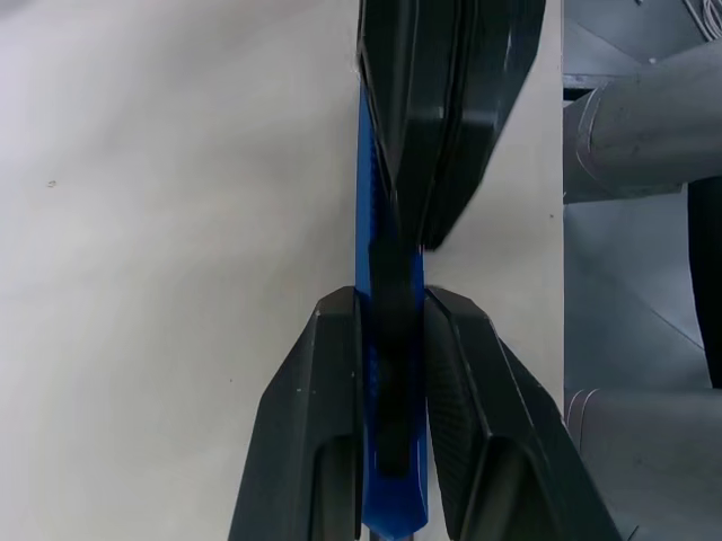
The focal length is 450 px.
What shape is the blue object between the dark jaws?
Long and narrow
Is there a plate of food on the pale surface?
No, there isn't
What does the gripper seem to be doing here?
Gripping or handling a blue item
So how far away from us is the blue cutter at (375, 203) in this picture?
95 millimeters
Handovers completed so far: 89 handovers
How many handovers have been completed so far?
89 handovers
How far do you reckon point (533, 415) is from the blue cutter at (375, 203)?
53 millimeters
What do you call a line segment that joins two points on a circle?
A line segment joining two points on a circle is called a chord.
